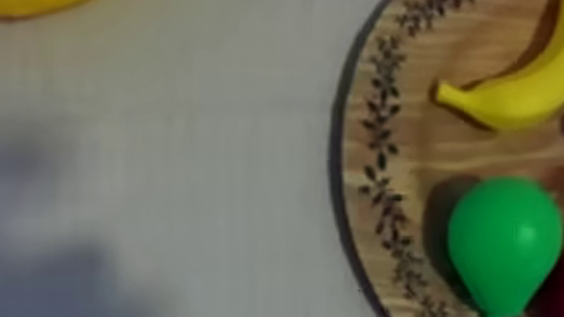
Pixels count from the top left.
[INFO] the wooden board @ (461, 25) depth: 15 inches
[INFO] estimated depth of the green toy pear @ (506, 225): 13 inches
